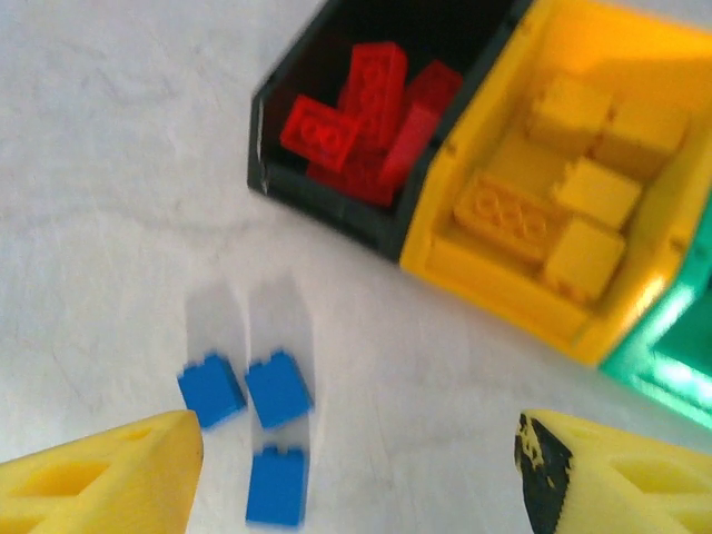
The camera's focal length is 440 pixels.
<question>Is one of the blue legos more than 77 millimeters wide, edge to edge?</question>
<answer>no</answer>
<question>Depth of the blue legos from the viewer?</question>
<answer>270 millimeters, roughly.</answer>
